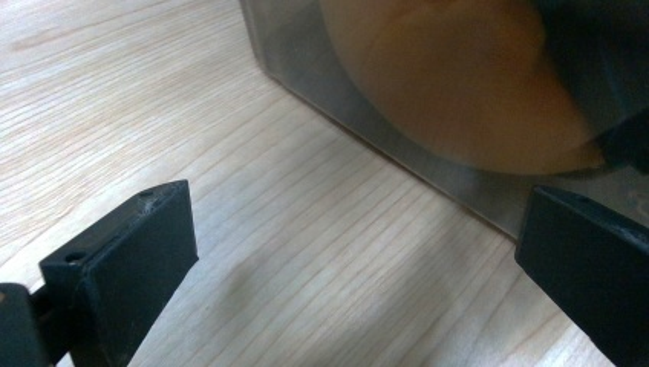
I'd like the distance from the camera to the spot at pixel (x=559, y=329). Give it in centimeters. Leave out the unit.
11.6
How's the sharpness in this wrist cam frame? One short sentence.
The image is a bit soft and grainy overall.
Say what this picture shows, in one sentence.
Two black gripper fingers over a light wood-grain surface, with a greyish see-through container at the upper right holding something orange-brown.
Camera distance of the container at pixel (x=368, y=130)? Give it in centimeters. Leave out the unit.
12.5
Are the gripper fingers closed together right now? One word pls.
No
